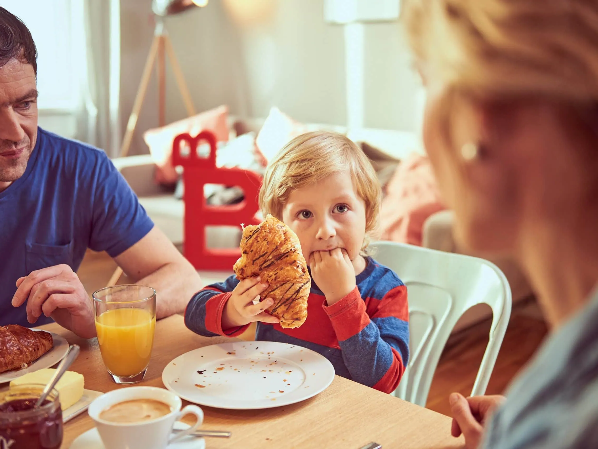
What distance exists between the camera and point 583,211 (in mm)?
452

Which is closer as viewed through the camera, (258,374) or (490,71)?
(490,71)

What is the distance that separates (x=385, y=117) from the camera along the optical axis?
461cm

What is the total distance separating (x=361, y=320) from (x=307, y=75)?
4.07 metres

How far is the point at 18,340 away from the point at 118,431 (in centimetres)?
43

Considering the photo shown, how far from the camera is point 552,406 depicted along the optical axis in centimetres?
44

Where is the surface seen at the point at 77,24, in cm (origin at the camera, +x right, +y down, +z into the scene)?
(-195, -176, 537)

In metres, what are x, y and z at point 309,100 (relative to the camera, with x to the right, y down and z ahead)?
(0.09, -1.03, 5.09)

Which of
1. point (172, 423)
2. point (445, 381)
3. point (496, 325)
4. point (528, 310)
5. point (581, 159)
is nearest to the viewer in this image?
point (581, 159)

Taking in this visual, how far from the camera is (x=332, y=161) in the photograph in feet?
4.52

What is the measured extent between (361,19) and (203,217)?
243 cm

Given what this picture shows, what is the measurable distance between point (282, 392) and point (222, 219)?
1.87 metres

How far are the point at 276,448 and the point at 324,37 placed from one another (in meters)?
4.37

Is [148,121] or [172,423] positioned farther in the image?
[148,121]

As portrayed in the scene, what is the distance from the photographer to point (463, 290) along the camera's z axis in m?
1.49

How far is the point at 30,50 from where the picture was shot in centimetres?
156

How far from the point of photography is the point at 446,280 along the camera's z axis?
153 cm

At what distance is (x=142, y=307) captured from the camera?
1.09 m

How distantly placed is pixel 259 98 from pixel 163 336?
174 inches

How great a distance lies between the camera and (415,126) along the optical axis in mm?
4447

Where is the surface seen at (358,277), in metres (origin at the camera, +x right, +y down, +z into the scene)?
(0.14, 0.12, 1.44)

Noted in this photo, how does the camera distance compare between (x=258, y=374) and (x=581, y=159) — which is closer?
(x=581, y=159)

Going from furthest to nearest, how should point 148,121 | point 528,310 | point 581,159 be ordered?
point 148,121 → point 528,310 → point 581,159
